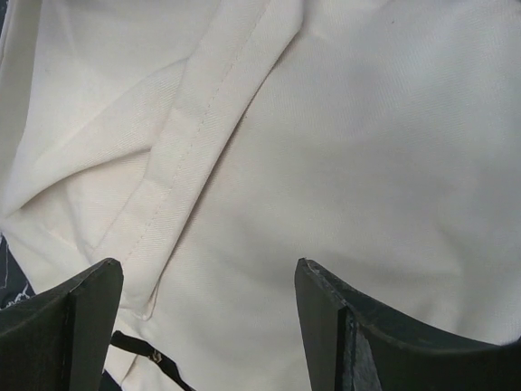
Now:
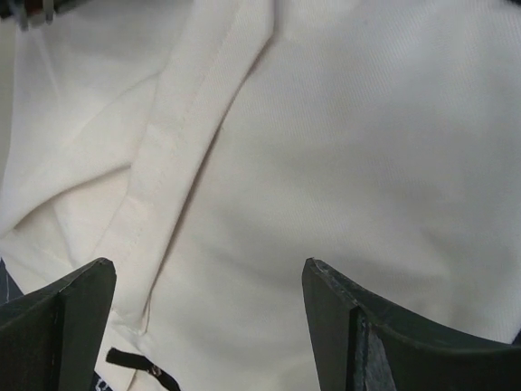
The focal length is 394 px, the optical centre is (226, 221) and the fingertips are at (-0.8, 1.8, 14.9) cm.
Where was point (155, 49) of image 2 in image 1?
[185, 33]
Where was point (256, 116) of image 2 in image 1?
[280, 106]
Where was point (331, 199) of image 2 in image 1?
[347, 193]
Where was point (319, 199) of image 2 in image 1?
[336, 193]
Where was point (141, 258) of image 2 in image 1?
[154, 242]
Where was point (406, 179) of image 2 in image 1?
[423, 178]
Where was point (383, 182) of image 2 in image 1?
[400, 180]
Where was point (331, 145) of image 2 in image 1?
[351, 140]
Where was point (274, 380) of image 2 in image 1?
[277, 371]
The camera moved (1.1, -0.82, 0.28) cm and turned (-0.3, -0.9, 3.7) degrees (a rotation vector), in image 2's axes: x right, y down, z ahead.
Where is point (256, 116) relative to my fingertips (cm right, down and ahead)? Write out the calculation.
In image 1: (280, 106)
Lens distortion: small
Corrected for the turn = (280, 106) rotated by (0.3, 0.9, -3.7) degrees = (279, 100)
Shift in x = 279 - 256 = 23 px
Pixels from centre = 279 - 226 = 53 px
Depth = (focal length × move right - pixels from centre × move ahead) / shift = (394 × 1.1 - 53 × 0.28) / 23 = (433.4 - 14.84) / 23 = 418.56 / 23 = 18.2 cm
Right of the camera = (x - centre x) × depth / focal length = (256 - 226) × 18.2 / 394 = 1.4 cm
Down from the camera = (y - centre y) × depth / focal length = (116 - 221) × 18.2 / 394 = -4.9 cm
Offset = (right, down, depth) - fingertips = (1.4, -4.9, 18.2) - (-0.8, 1.8, 14.9) = (2.2, -6.7, 3.3) cm
Between the fingers? no
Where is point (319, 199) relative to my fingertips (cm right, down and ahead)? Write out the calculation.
In image 1: (336, 193)
Lens distortion: small
Corrected for the turn = (336, 193) rotated by (0.3, 0.9, -3.7) degrees = (341, 184)
Shift in x = 341 - 319 = 22 px
Pixels from centre = 341 - 226 = 115 px
Depth = (focal length × move right - pixels from centre × move ahead) / shift = (394 × 1.1 - 115 × 0.28) / 22 = (433.4 - 32.2) / 22 = 401.2 / 22 = 18.2 cm
Right of the camera = (x - centre x) × depth / focal length = (319 - 226) × 18.2 / 394 = 4.3 cm
Down from the camera = (y - centre y) × depth / focal length = (199 - 221) × 18.2 / 394 = -1.0 cm
Offset = (right, down, depth) - fingertips = (4.3, -1.0, 18.2) - (-0.8, 1.8, 14.9) = (5.1, -2.8, 3.3) cm
Between the fingers? no
